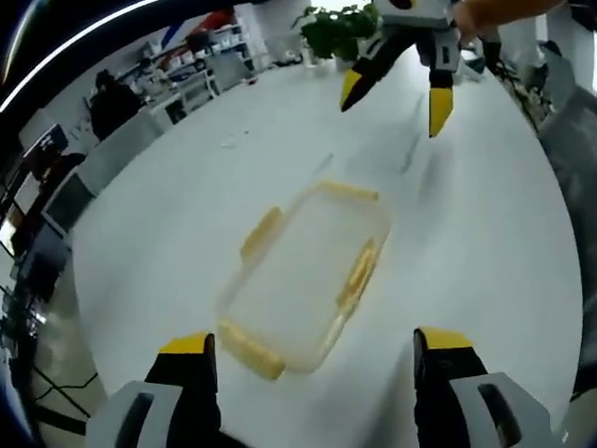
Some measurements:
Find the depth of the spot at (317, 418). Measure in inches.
4.6 in
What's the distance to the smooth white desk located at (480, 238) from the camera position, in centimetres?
16.6 cm
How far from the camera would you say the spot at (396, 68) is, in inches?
24.1 in
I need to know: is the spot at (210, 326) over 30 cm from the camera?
nope
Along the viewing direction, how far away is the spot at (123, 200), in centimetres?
45.4 cm
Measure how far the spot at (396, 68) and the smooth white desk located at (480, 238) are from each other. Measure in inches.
29.1 in
